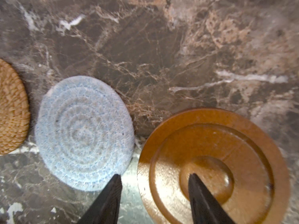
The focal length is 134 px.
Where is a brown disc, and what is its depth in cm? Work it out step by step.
Location: (232, 143)
Opposite edges: (137, 166), (286, 166)
Apparent size = 286 - 137 = 149 px
Actual size: about 10.6 cm
Depth = focal length * actual size / apparent size = 134 * 10.6 / 149 = 9.5 cm
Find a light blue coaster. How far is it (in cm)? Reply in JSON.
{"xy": [84, 132], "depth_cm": 12.7}
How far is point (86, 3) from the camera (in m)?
0.12
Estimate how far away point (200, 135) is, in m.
0.10
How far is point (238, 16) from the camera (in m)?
0.10
